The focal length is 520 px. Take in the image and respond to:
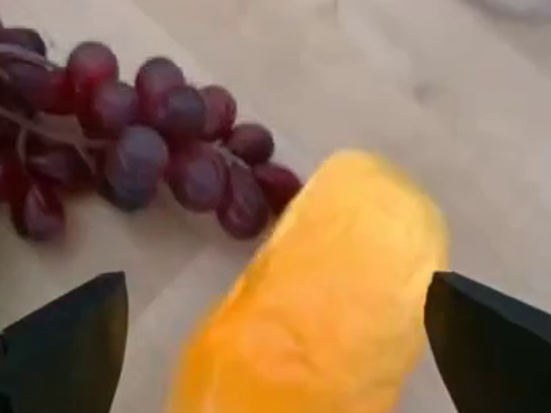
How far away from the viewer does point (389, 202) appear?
5.38 inches

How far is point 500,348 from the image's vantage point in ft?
0.274

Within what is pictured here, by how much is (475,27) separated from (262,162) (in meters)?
0.112

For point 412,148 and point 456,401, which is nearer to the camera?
point 456,401

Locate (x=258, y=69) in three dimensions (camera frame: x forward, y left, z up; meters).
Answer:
(0.197, 0.007, 0.053)

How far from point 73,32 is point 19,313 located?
0.110 m

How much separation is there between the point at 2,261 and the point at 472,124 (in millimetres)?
177

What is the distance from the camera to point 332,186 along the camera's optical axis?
0.138 m

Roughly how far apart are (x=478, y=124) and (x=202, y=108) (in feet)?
0.357

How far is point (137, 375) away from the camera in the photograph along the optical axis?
0.163 metres

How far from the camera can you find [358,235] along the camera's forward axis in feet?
0.435

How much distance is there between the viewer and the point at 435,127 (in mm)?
195

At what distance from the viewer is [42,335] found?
7.0 centimetres

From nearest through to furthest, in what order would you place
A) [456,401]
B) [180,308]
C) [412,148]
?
1. [456,401]
2. [180,308]
3. [412,148]

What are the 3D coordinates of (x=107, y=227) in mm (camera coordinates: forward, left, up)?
(175, 59, -8)

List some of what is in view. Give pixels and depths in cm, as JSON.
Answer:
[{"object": "mango", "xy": [310, 318], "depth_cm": 12.5}]

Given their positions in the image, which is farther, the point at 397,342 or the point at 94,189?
the point at 94,189

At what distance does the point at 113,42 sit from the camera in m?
0.195
